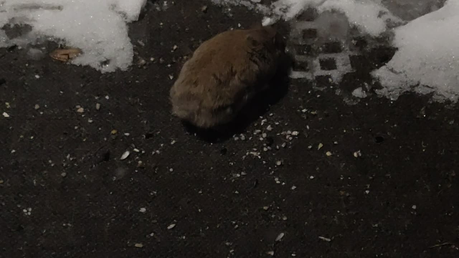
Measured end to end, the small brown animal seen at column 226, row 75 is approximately 10.0 centimetres.
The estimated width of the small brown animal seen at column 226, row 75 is 5.6 centimetres.
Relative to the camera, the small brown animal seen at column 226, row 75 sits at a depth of 47.4 centimetres.
